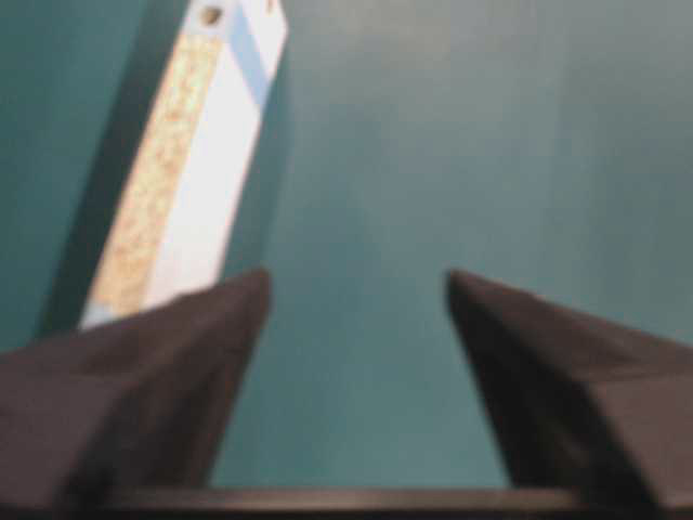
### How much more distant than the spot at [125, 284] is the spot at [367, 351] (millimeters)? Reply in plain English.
That's about 32 mm.

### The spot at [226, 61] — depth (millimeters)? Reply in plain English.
Close to 207 mm.

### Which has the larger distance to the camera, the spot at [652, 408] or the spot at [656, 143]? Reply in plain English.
It would be the spot at [656, 143].

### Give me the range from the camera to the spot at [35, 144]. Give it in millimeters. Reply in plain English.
258 mm or so.

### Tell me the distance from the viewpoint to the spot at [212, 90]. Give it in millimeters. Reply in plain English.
204 mm or so.

